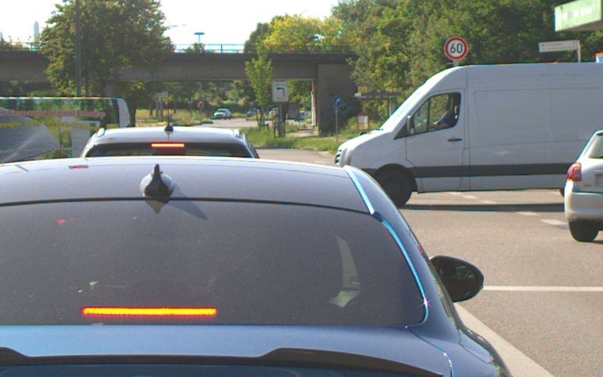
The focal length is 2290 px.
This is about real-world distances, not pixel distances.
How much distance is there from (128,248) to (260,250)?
1.27 ft

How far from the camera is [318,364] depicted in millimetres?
4770

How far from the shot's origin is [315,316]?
5.00 metres

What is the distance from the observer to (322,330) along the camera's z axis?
485 centimetres

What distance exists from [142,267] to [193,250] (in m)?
0.43

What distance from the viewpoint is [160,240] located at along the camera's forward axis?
508 centimetres

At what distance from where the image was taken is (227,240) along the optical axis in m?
5.13

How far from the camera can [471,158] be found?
41768 millimetres

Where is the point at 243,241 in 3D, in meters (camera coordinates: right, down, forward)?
(-0.13, 0.12, 5.21)

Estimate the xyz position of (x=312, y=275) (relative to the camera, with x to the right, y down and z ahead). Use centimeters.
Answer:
(3, 19, 517)

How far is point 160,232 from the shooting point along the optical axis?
15.6ft

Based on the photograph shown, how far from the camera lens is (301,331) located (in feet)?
15.8

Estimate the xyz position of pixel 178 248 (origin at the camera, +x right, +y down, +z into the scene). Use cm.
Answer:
(-27, 13, 505)

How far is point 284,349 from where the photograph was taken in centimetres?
488
